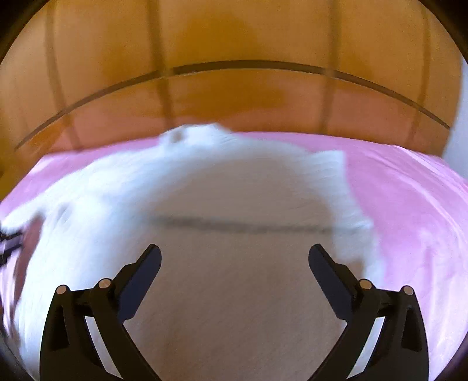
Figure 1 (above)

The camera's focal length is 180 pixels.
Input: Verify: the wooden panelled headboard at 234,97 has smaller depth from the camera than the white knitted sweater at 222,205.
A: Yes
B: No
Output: B: No
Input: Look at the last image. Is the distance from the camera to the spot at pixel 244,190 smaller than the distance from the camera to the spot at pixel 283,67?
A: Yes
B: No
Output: A: Yes
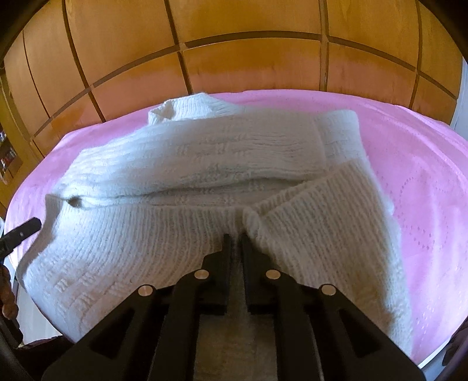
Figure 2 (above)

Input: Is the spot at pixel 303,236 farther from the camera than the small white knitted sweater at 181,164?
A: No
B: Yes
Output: A: No
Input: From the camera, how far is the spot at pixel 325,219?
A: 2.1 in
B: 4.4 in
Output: B: 4.4 in
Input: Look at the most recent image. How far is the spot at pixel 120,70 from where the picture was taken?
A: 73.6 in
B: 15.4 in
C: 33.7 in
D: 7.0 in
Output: B: 15.4 in
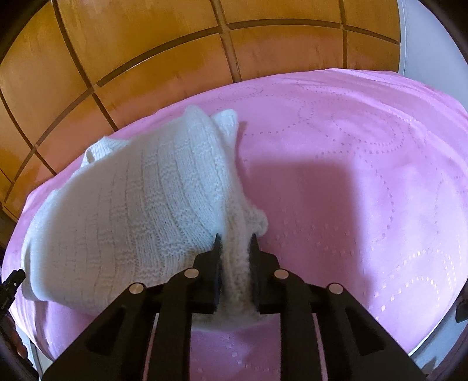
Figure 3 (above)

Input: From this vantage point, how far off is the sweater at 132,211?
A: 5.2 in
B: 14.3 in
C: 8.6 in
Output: A: 5.2 in
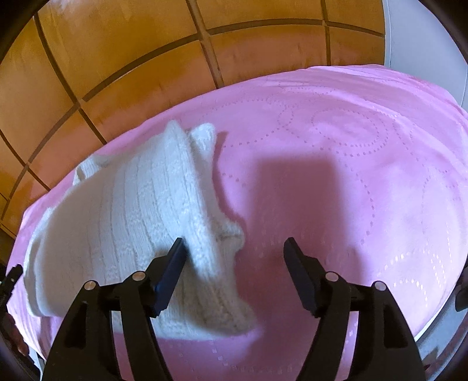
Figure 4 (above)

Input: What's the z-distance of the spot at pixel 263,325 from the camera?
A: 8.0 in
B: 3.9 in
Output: B: 3.9 in
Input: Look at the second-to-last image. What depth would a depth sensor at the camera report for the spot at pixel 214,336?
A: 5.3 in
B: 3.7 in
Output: B: 3.7 in
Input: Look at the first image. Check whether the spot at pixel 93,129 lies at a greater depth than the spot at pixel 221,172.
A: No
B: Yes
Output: B: Yes
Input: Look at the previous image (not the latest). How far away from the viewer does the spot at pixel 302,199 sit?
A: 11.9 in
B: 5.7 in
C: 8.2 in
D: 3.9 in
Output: B: 5.7 in
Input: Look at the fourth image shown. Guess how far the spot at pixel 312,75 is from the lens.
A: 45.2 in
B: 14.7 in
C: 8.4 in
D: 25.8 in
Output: B: 14.7 in
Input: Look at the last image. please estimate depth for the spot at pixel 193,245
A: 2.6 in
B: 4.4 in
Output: B: 4.4 in
